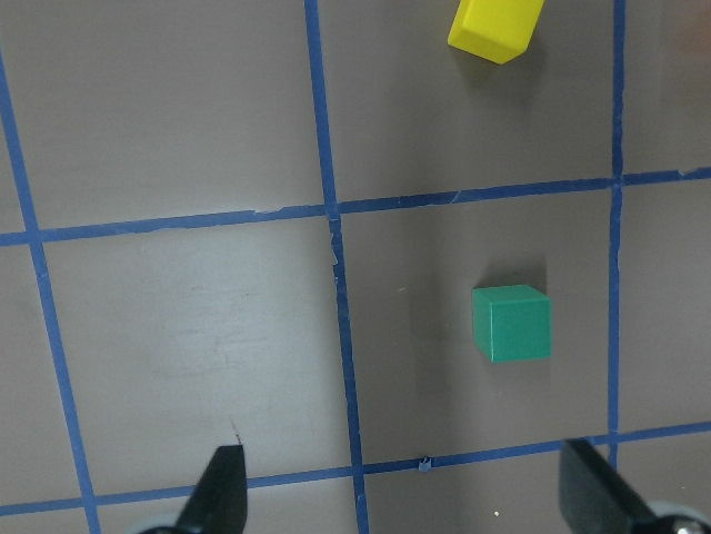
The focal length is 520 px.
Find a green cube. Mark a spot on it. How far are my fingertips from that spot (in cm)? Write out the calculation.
Where the fingertips would meet: pixel (398, 454), depth ≈ 16.0 cm
Green cube: pixel (511, 322), depth ≈ 39.9 cm
Forward = object depth − fingertip depth = 39.9 − 16.0 = 23.9 cm
Right of the fingertips ≈ 10.6 cm
Down from the fingertips ≈ -1.7 cm
Straight-line distance = √(forward² + right² + down²) = √(23.9² + 10.6² + (-1.7)²) = 26.2 cm
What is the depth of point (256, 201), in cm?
41.7
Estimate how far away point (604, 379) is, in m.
0.47
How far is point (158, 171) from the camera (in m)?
0.41
